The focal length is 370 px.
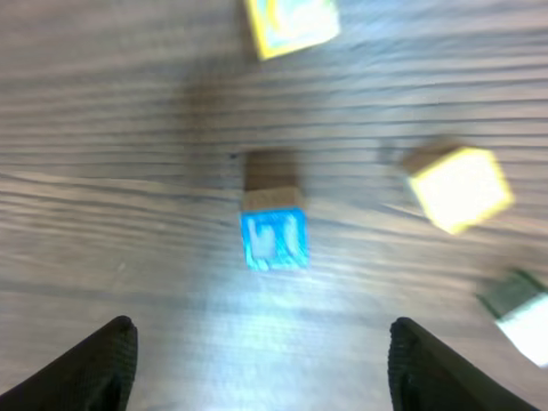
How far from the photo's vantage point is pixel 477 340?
227mm

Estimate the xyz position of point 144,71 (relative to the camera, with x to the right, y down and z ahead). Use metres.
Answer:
(-0.061, -0.063, 0.170)

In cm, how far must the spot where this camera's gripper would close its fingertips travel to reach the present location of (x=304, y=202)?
10.7

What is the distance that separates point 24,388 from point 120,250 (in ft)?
0.507

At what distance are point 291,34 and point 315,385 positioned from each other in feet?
0.692

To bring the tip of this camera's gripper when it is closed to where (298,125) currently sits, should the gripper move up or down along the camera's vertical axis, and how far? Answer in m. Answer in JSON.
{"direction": "up", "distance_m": 0.073}

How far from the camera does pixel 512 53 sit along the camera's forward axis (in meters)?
0.166

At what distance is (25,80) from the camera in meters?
0.172

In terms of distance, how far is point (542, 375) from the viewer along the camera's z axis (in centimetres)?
23.6

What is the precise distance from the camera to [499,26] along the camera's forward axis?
0.162m

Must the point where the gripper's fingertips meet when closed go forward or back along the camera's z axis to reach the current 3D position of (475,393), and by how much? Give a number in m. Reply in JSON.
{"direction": "back", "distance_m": 0.033}

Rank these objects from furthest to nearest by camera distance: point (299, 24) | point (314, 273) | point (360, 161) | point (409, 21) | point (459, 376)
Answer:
1. point (314, 273)
2. point (360, 161)
3. point (409, 21)
4. point (299, 24)
5. point (459, 376)

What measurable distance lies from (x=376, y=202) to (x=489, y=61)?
8.0 centimetres

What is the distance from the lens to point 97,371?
0.234 feet

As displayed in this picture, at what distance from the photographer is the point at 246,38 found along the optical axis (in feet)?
0.541

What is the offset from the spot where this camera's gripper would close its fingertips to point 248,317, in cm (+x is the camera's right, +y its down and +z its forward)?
(-1.1, 3.4, 12.8)

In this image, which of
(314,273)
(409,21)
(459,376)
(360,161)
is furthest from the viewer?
(314,273)

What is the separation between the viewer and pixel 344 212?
7.71 inches

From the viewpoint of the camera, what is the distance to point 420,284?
0.212m

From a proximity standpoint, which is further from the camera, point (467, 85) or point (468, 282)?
point (468, 282)

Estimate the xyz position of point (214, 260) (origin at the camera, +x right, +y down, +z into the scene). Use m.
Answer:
(-0.034, 0.031, 0.208)

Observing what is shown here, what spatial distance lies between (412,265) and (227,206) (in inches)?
4.20

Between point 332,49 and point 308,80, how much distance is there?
17 millimetres

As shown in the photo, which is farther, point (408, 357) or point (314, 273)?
point (314, 273)

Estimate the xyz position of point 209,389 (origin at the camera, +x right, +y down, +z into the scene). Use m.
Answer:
(-0.044, 0.124, 0.246)

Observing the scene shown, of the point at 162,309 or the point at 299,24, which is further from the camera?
the point at 162,309

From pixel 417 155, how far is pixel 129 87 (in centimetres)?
14.2
